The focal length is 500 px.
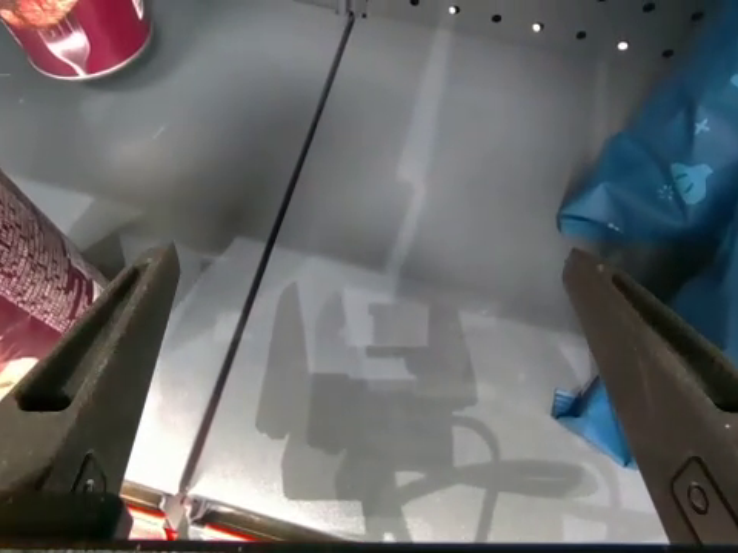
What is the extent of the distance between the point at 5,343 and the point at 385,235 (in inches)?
7.36

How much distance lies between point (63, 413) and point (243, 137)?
262mm

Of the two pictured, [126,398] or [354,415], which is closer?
[126,398]

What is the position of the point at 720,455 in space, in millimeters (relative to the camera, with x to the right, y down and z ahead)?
(51, 26, 76)

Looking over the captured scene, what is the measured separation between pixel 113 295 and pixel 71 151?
251mm

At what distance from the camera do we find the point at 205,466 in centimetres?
22.5

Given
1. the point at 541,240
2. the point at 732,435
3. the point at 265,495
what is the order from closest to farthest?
the point at 732,435, the point at 265,495, the point at 541,240

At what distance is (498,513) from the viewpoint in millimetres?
221

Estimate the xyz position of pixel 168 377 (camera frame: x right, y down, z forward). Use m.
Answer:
(-0.100, 0.050, 0.243)

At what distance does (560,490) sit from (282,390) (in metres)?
0.134

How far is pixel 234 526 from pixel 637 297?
189mm

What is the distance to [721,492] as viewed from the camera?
7.6cm

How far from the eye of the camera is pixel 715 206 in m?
0.221

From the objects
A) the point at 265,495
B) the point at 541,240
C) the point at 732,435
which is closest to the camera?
the point at 732,435

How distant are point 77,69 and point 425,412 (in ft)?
0.904

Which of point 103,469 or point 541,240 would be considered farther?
point 541,240

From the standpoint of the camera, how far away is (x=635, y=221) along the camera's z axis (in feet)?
0.833

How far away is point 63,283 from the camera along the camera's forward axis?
175 millimetres

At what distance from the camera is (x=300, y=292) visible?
267 mm

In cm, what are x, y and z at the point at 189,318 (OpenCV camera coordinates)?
(-9.4, 2.2, 25.7)

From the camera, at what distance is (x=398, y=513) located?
0.219 m

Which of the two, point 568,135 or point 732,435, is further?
point 568,135

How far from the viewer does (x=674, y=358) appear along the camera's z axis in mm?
89
